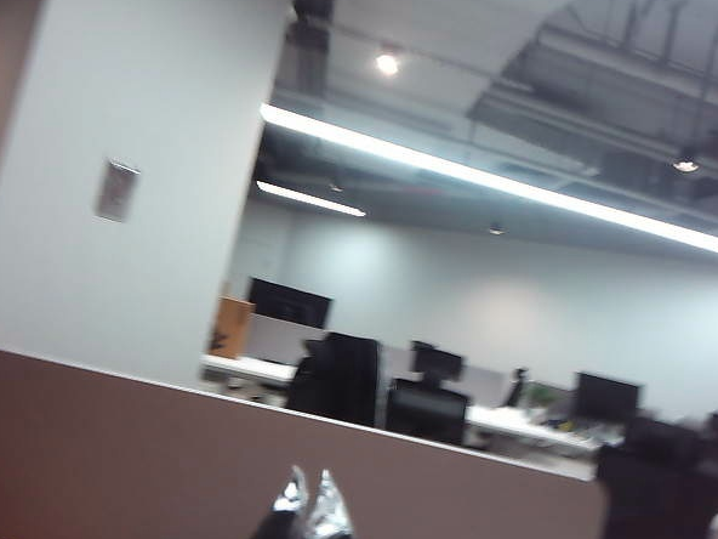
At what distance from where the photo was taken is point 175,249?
7.286ft

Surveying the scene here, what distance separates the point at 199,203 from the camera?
228.5cm

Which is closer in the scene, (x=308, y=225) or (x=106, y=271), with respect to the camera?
(x=106, y=271)

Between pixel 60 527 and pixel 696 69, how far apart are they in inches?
144.85

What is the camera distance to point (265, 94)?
2488mm

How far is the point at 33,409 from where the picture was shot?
75.7 cm

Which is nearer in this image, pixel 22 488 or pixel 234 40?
pixel 22 488

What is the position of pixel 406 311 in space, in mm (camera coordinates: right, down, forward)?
(472, 413, 5402)

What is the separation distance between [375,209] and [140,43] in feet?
12.785

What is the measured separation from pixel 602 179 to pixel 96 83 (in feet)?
12.371

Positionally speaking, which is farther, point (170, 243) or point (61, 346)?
point (170, 243)

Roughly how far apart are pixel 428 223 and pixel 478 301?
0.944 metres

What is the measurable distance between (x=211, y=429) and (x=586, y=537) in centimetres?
57.9

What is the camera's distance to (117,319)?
2.048 metres

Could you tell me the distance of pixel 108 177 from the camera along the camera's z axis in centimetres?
195.5

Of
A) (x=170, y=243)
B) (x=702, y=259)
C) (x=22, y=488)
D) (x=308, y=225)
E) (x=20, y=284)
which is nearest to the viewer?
(x=22, y=488)

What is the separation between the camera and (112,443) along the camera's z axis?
0.764m

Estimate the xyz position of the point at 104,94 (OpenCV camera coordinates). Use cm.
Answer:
(-86.5, -59.7, 190.0)

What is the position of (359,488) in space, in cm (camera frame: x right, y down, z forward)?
(0.1, 31.4, 78.8)

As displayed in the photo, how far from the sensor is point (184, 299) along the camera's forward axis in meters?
2.293

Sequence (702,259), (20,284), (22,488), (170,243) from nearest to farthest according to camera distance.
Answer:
1. (22,488)
2. (20,284)
3. (170,243)
4. (702,259)

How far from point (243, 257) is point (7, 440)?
16.897 feet

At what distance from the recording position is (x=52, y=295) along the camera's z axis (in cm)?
185.0
